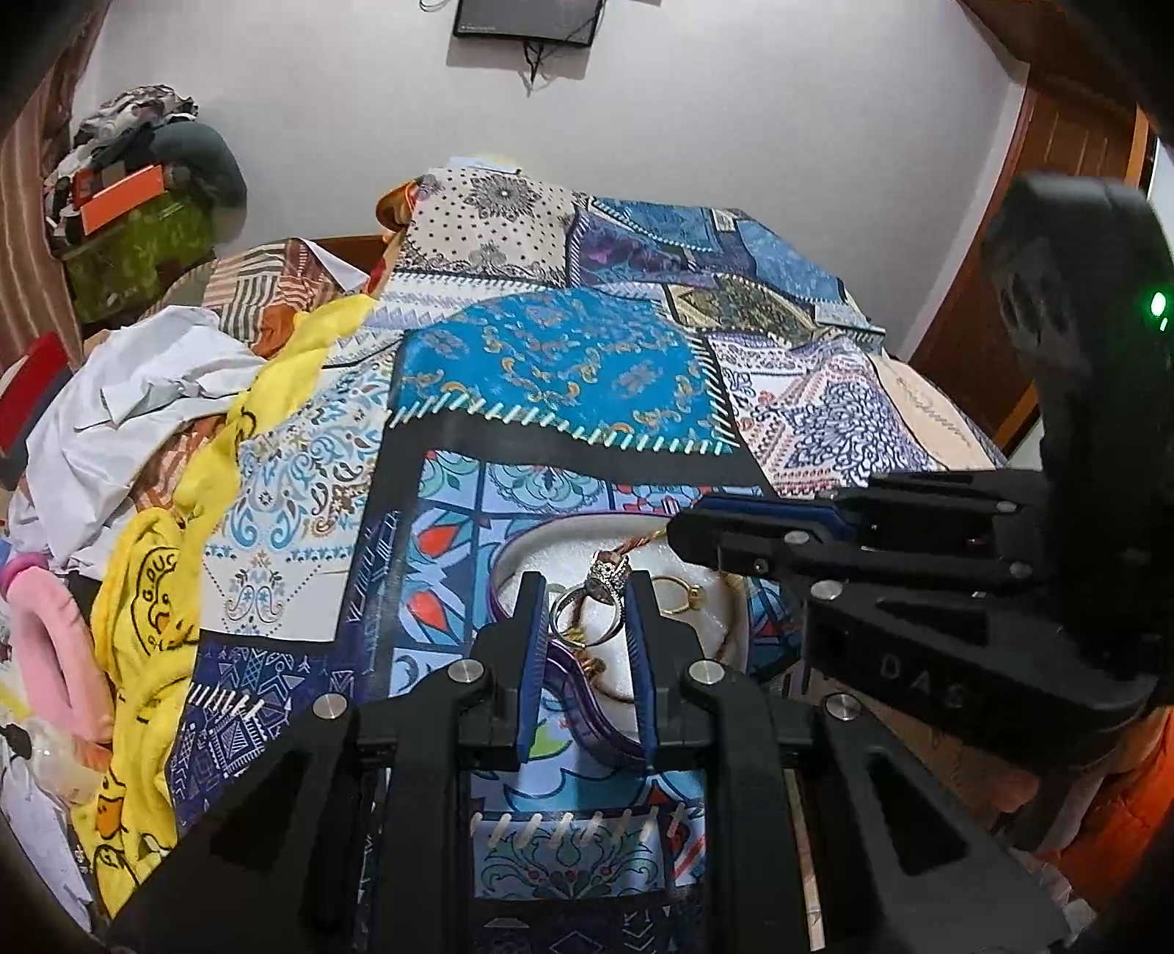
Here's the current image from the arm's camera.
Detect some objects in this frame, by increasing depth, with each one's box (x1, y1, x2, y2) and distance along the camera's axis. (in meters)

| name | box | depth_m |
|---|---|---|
| purple jewelry box | [487, 511, 748, 771] | 0.138 |
| gold ring | [652, 575, 706, 616] | 0.165 |
| patchwork bedsheet | [167, 169, 1002, 952] | 0.290 |

